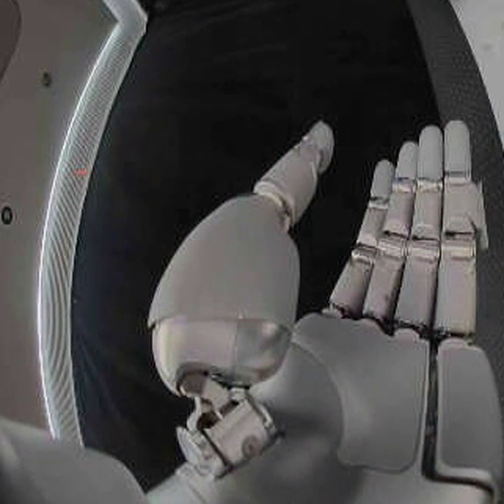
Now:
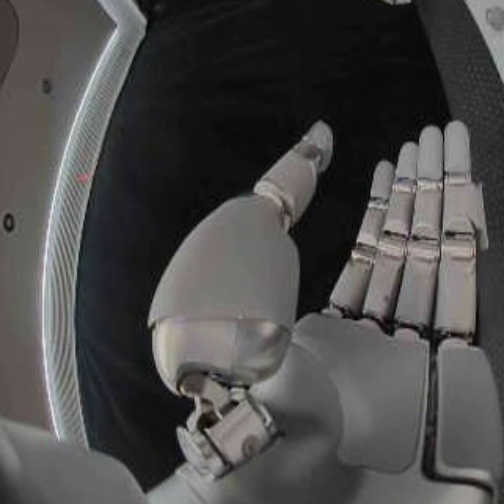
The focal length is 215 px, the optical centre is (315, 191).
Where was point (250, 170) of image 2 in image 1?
[250, 170]
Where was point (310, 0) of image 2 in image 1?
[310, 5]
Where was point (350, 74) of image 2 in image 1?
[348, 80]
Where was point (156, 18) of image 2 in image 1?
[156, 15]
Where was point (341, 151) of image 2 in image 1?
[341, 153]
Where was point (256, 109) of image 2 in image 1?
[255, 111]
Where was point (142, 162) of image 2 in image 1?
[141, 159]
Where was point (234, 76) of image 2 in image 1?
[234, 77]
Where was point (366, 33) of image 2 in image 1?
[364, 40]
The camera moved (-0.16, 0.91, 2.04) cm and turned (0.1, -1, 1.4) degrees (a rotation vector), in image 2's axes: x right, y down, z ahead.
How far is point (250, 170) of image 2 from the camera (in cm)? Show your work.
In image 1: (250, 170)
Lens distortion: small
Corrected for the turn = (250, 170) rotated by (-0.1, 1, -1.4) degrees = (254, 172)
Disparity in x = 254 - 250 = 4 px, too small to triangulate
Depth ≈ 67.4 cm
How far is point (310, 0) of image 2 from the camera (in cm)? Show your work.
In image 1: (310, 5)
Lens distortion: too large to triangulate
Depth ≈ 88.2 cm
